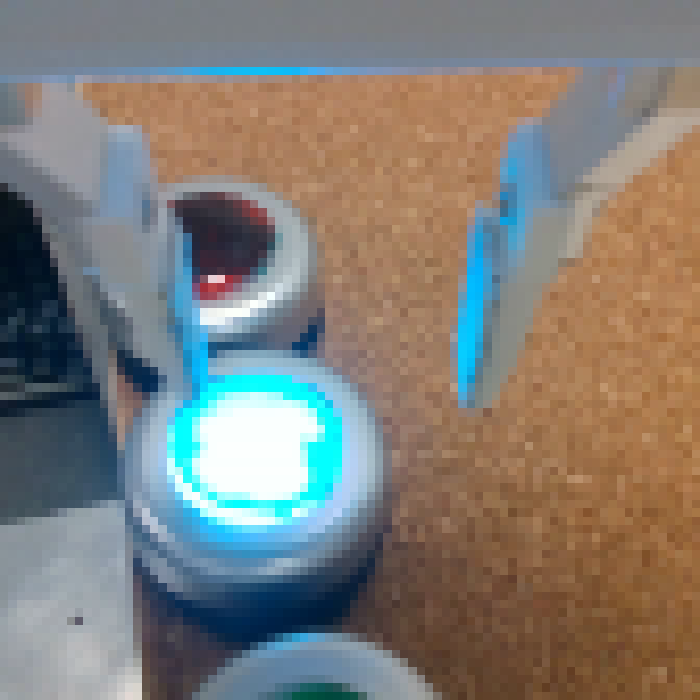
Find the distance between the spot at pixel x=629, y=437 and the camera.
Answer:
0.269 m
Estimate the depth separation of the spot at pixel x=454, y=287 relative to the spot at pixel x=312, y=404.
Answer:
0.087 m
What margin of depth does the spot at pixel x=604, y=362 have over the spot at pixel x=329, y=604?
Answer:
0.065 m
